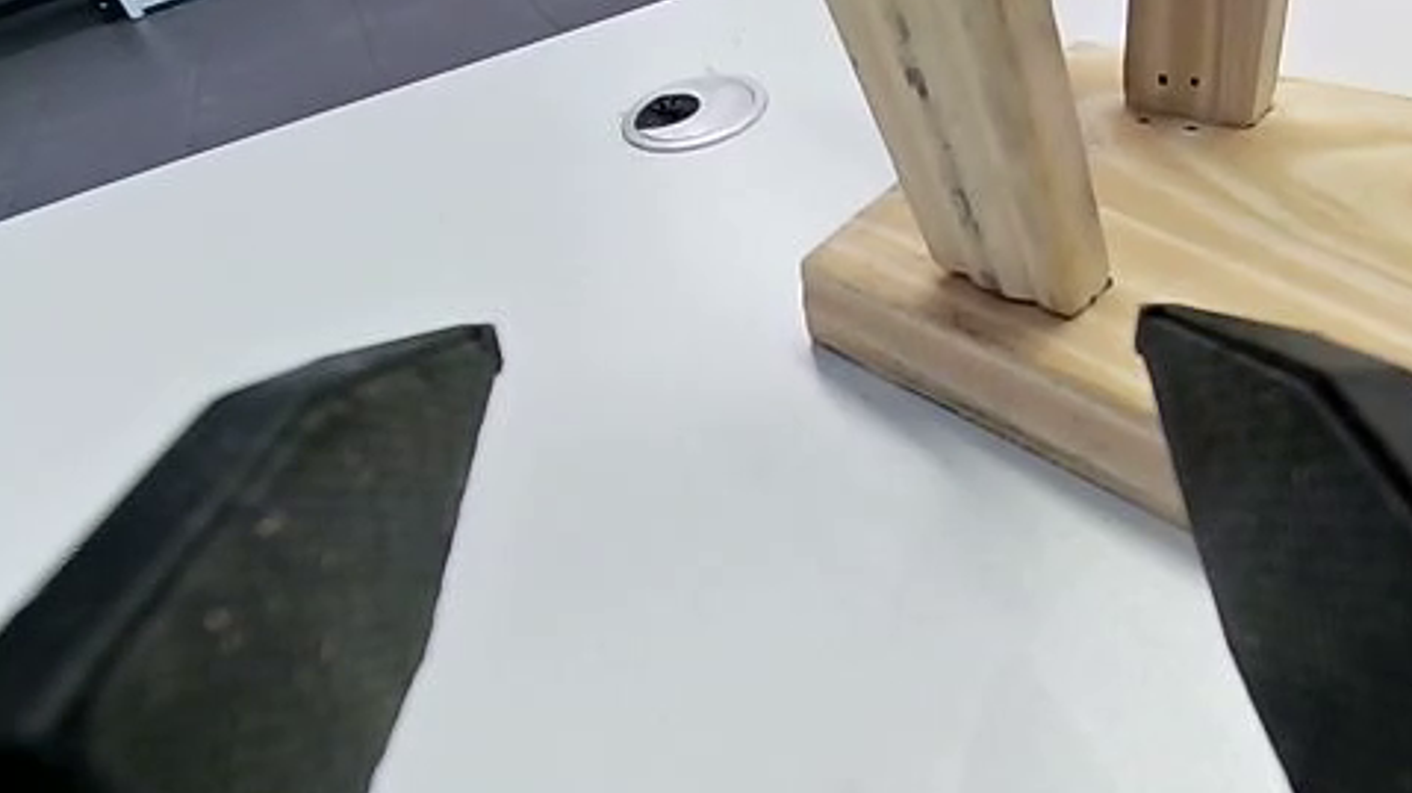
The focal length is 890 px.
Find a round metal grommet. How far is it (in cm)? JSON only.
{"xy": [694, 113], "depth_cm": 36.1}
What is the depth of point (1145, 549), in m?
0.185
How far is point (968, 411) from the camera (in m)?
0.214
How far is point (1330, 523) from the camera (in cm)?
6.5
